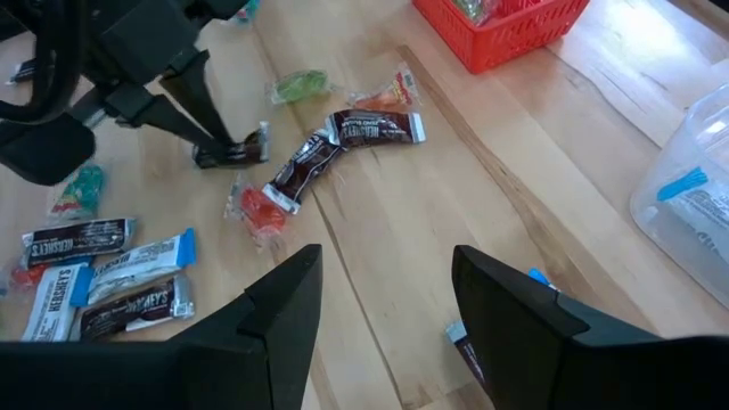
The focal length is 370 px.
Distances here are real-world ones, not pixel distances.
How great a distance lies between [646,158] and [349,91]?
22.6 centimetres

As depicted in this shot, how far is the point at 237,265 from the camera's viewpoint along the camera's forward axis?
0.263 meters

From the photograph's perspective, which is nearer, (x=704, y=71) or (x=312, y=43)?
(x=704, y=71)

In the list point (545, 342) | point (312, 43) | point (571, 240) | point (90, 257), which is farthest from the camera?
point (312, 43)

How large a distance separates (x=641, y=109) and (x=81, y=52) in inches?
14.01

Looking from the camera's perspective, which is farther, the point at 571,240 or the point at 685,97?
the point at 685,97

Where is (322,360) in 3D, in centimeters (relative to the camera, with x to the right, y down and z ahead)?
(-2.5, 9.6, 22.4)

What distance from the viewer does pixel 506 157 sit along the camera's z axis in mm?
266

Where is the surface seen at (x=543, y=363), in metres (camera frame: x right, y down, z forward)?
(0.032, 0.029, 0.066)

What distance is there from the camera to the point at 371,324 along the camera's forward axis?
22.9cm

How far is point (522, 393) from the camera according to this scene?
0.073 meters

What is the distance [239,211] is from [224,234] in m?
0.020

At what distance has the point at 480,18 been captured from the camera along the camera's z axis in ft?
1.069

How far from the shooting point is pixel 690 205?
205 mm

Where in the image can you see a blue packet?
(538, 277)

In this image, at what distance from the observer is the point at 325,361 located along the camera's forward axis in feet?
0.735

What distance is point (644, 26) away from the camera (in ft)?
0.980

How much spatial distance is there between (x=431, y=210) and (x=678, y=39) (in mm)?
242
